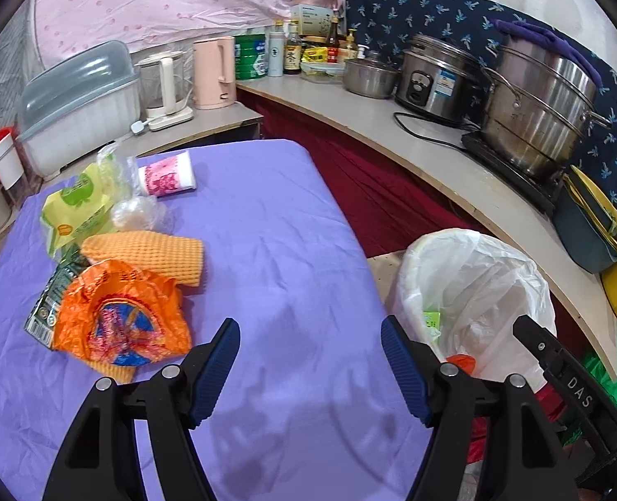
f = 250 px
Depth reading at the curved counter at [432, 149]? ~47 cm
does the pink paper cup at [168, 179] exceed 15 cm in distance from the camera Yes
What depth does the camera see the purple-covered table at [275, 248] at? ~30 cm
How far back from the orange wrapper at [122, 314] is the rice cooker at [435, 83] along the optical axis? ~36 cm
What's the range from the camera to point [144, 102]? ~55 cm
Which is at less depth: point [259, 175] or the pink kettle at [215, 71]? Point [259, 175]
